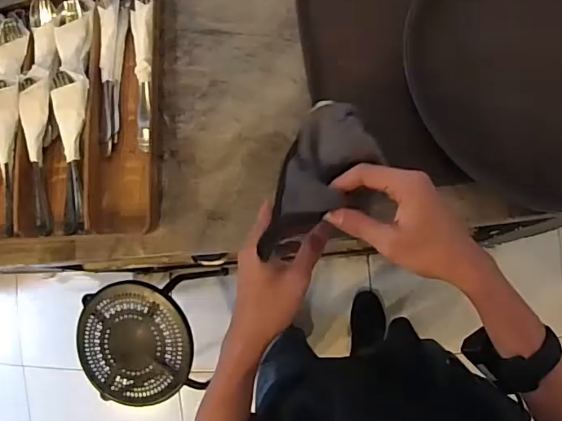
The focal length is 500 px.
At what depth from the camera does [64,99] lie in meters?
0.582

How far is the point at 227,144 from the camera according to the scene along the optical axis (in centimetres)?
58.8

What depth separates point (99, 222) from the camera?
0.595m

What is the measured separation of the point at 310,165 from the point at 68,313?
147.9 cm

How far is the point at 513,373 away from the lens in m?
0.383

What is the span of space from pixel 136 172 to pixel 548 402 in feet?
1.689

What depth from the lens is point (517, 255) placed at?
1459 millimetres

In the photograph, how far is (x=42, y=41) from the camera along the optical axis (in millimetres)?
608

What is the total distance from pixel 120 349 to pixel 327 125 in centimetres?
88.7

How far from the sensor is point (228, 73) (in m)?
0.600

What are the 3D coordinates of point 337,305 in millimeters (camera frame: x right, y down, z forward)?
(169, 284, 1474)

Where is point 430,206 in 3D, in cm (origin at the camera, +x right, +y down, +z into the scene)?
(11.8, -0.3, 38.6)

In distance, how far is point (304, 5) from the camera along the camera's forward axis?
578mm

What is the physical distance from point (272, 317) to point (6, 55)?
20.42 inches

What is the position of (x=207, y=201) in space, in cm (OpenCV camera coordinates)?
(-8.5, -1.1, 57.9)

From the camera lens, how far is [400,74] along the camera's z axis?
1.793ft
